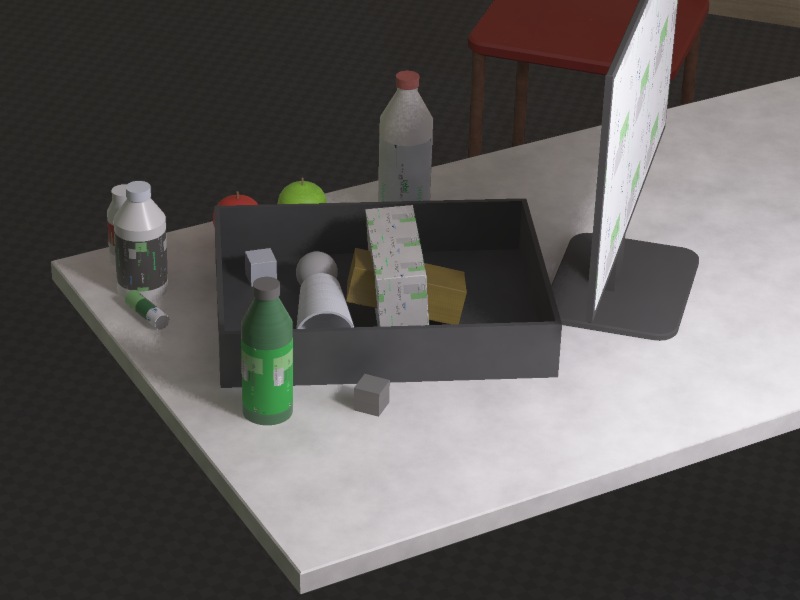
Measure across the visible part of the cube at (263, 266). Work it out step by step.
Real span ~ 3.9 cm
Endpoints: (245, 269), (276, 265)
Span in pixels = sqrt((276 - 245)**2 + (269 - 265)**2) = 31 px
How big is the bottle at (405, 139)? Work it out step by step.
Real span ~ 17.2 cm
Endpoints: (404, 200), (407, 71)
Span in pixels = sqrt((407 - 404)**2 + (200 - 71)**2) = 129 px
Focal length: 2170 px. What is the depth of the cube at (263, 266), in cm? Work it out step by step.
Distance = focal length * real span / span in pixels = 2170 * 3.9 / 31 = 273.0 cm
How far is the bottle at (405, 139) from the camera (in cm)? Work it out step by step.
Distance = focal length * real span / span in pixels = 2170 * 17.2 / 129 = 289.3 cm
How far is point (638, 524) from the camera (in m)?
3.87
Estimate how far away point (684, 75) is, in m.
4.79
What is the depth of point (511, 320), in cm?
267.8
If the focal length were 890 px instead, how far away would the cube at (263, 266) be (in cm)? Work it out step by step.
Distance = focal length * real span / span in pixels = 890 * 3.9 / 31 = 112.0 cm
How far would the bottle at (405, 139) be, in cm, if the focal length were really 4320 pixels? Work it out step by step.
Distance = focal length * real span / span in pixels = 4320 * 17.2 / 129 = 576.0 cm
